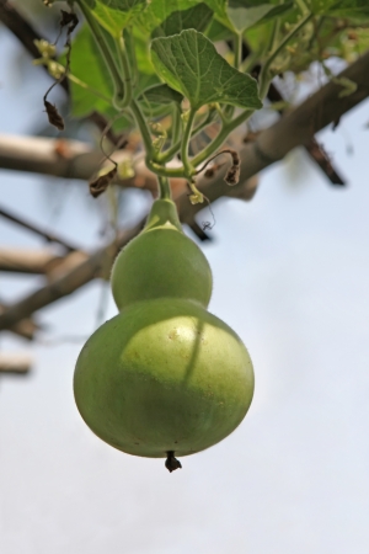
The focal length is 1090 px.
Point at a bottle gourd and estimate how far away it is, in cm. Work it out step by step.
Location: (162, 352)
Opposite edges: (162, 200), (170, 470)
Apparent span = sqrt((170 - 162)**2 + (470 - 200)**2) = 270 px
Physical span ~ 22.9 cm
Distance = focal length * physical span / apparent span = 1090 * 22.9 / 270 = 92.4 cm
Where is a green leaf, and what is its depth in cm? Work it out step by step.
Location: (202, 72)
Opposite edges: (151, 43), (261, 106)
Apparent span = sqrt((261 - 151)**2 + (106 - 43)**2) = 127 px
Physical span ~ 11.4 cm
Distance = focal length * physical span / apparent span = 1090 * 11.4 / 127 = 97.8 cm
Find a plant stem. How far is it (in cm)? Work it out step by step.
Location: (274, 53)
Opposite edges: (260, 95), (309, 14)
Apparent span = sqrt((309 - 260)**2 + (95 - 14)**2) = 95 px
Physical span ~ 10.0 cm
Distance = focal length * physical span / apparent span = 1090 * 10.0 / 95 = 114.7 cm
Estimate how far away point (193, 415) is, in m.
0.901
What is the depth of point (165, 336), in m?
0.918
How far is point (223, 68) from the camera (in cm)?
96.9
